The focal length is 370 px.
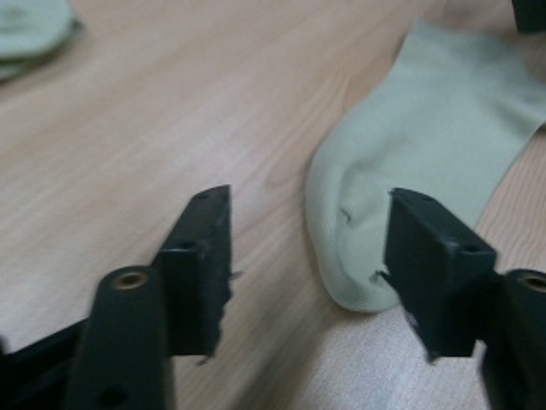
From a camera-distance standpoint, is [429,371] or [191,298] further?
[429,371]

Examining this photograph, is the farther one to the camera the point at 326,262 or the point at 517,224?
the point at 517,224

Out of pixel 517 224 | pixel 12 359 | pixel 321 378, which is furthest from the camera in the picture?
pixel 517 224

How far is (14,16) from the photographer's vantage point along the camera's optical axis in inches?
6.06

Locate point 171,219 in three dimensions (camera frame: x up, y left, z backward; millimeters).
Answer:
(-5, 36, -133)

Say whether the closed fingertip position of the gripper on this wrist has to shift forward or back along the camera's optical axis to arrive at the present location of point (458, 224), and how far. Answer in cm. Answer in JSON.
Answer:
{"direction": "back", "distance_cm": 3.2}

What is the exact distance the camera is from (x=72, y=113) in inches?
5.92

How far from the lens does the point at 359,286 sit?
123 millimetres

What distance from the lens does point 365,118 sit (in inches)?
6.13

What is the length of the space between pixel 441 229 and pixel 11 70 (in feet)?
0.557

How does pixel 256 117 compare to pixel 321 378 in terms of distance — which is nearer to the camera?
pixel 321 378

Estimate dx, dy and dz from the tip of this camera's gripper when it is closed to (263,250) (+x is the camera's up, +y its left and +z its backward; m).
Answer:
(-0.008, 0.014, -0.018)

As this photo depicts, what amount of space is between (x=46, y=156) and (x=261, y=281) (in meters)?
0.093

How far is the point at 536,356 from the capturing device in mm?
53

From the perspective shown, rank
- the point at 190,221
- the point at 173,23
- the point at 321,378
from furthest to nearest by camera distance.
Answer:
the point at 173,23 > the point at 321,378 > the point at 190,221

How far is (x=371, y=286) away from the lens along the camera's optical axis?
0.126 m

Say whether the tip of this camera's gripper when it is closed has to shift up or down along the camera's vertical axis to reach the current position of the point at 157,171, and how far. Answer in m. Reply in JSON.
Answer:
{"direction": "up", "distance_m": 0.020}

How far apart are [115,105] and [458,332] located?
0.149 metres

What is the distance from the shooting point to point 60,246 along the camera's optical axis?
12.1 cm

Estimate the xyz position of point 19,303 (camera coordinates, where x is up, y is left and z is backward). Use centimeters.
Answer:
(-2.9, 7.6, -11.1)

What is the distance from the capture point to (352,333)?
121mm

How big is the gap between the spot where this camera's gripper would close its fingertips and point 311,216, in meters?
0.018

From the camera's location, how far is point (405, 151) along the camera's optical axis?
0.527 ft

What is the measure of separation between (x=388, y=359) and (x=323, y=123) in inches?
3.99

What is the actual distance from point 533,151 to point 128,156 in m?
0.190

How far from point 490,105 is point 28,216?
0.684ft

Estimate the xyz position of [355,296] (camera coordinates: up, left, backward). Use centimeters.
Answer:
(-3.0, -2.7, -11.9)
